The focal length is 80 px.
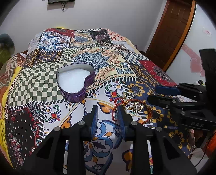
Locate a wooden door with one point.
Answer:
(173, 31)

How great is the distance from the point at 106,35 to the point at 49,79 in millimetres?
605

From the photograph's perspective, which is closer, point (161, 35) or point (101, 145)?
point (101, 145)

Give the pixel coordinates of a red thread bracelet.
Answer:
[118, 102]

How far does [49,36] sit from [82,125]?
54.8cm

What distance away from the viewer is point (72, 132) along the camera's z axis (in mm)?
63

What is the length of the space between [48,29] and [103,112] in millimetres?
688

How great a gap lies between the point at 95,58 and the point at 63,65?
11.4 centimetres

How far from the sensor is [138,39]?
5.442 feet

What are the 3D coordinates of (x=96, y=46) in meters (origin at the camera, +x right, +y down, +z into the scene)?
(-0.056, -0.185, 0.346)

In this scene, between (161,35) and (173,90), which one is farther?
(161,35)

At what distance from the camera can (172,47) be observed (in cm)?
122.1

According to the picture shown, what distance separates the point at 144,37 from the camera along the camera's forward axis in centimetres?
165.1

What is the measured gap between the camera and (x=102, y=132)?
0.109 meters

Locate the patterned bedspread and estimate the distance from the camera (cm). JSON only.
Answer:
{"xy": [40, 80], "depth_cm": 17.8}

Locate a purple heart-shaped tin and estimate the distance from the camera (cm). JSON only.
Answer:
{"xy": [75, 96], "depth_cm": 16.0}

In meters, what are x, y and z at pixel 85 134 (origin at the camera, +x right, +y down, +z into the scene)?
(-0.021, 0.044, 0.066)

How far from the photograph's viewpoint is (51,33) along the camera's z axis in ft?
1.145

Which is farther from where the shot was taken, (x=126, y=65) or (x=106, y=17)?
(x=106, y=17)

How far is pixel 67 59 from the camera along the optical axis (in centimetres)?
25.6

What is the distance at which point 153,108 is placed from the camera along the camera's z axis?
151mm
